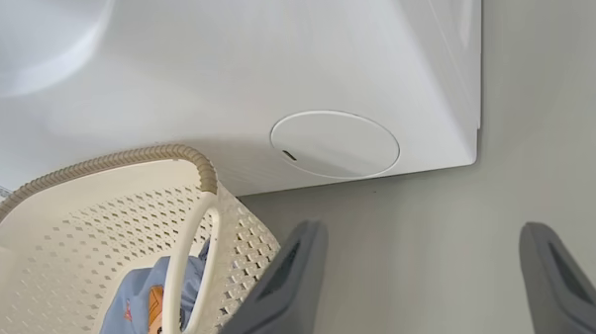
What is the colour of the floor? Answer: Grey
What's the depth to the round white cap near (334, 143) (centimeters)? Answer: 41.9
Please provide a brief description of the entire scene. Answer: A cream-coloured perforated basket holding blue and orange fabric stands beside a white appliance with a round cover near its base. Two dark gripper fingers extend into view from the bottom, above a plain floor.
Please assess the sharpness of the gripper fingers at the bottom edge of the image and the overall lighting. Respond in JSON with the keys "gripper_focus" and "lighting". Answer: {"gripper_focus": "blurred", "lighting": "bright"}
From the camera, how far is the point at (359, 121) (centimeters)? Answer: 38.2
